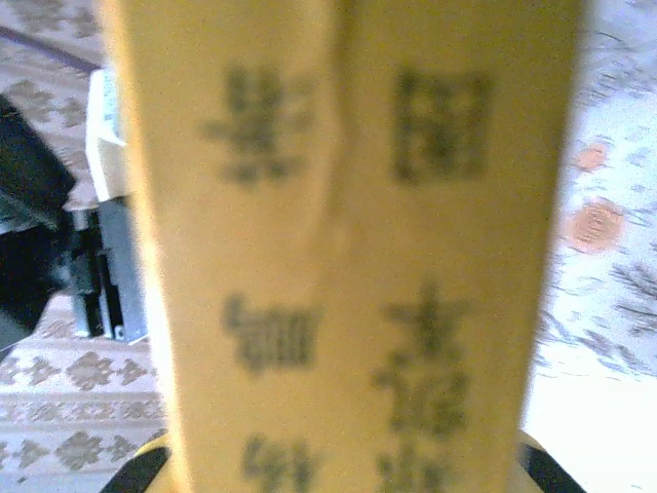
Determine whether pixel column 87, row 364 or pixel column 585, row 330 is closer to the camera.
Pixel column 585, row 330
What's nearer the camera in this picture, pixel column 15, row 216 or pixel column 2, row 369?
Pixel column 15, row 216
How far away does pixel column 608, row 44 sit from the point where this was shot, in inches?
8.3 inches
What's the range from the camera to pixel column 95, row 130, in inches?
7.7 inches
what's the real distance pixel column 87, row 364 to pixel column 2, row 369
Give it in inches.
4.5 inches
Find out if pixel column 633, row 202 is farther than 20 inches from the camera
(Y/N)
N
